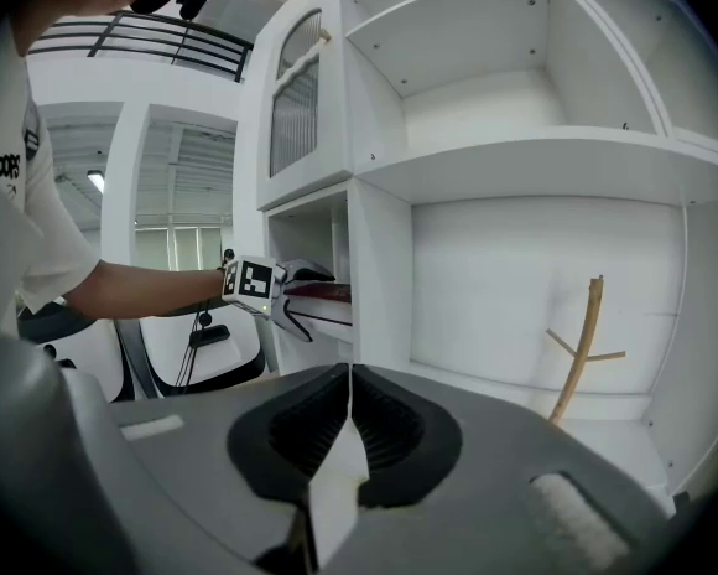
Operator: How far does the point at (275, 185) lie from the point of view of this shot (inches)? Say it as you would aloud.
Robot: thirteen inches
Operator: How far does the point at (274, 174) lie from the point of view of this shot (inches)? Say it as you would aloud.
Robot: thirteen inches
Operator: How far does the point at (380, 193) lie from the point of view of this shot (inches)? Say it as you would aloud.
Robot: twelve inches
Operator: How far does the point at (435, 169) lie from the point of view of this shot (inches)? Say it as you would aloud.
Robot: eight inches
